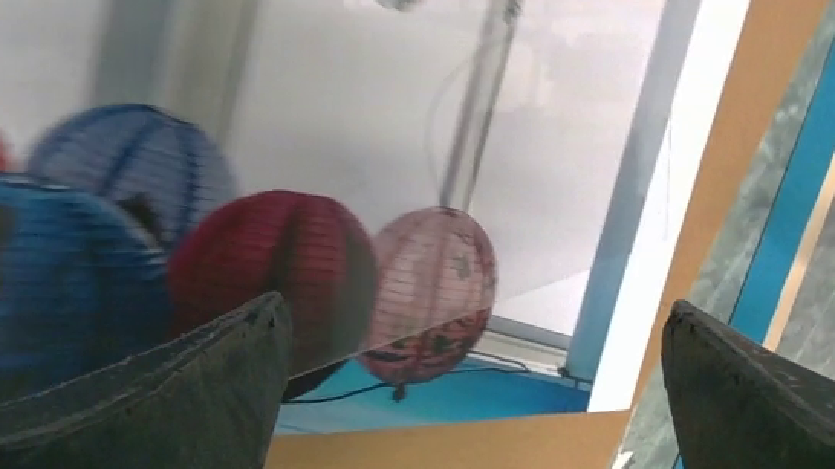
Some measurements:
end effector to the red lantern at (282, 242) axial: 3.1 centimetres.
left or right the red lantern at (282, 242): Left.
